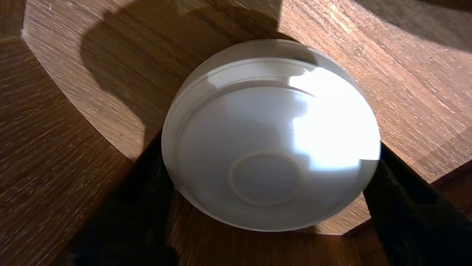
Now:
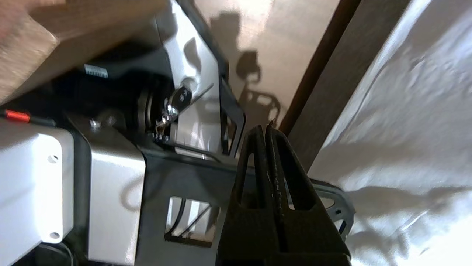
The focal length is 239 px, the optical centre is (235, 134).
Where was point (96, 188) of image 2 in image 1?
out of view
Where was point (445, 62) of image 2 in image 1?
out of view
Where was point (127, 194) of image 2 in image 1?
out of view
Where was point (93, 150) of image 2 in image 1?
out of view
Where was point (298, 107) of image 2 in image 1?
hidden
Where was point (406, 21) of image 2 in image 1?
out of view
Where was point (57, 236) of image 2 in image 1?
out of view
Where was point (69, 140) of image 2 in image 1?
out of view
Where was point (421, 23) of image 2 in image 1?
out of view
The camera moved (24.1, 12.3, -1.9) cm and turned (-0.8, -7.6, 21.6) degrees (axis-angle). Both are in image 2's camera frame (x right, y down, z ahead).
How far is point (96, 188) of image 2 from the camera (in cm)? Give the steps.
In image 1: out of view, so can't triangulate
Estimated depth ≈ 25.4 cm
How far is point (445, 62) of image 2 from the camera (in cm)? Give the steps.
In image 1: out of view, so can't triangulate
Estimated depth ≈ 26.5 cm
